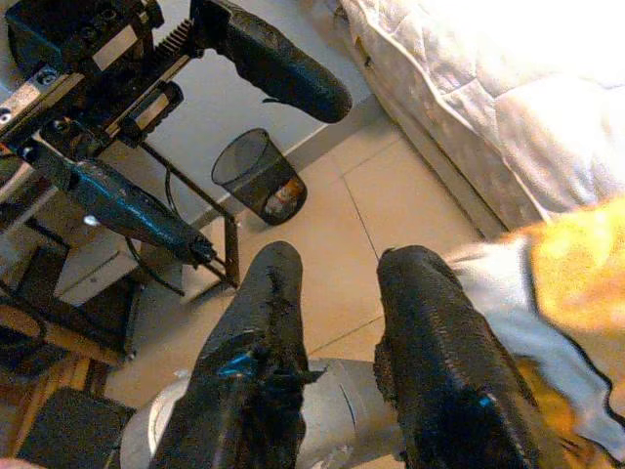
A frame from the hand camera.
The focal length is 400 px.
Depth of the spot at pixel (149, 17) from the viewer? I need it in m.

0.17 m

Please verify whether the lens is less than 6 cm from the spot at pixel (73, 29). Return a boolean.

false

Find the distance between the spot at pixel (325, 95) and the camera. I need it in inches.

6 in

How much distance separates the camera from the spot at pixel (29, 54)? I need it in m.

0.14 m

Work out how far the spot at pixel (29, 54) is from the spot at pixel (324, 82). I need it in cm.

11 cm

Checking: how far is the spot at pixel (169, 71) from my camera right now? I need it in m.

0.18 m

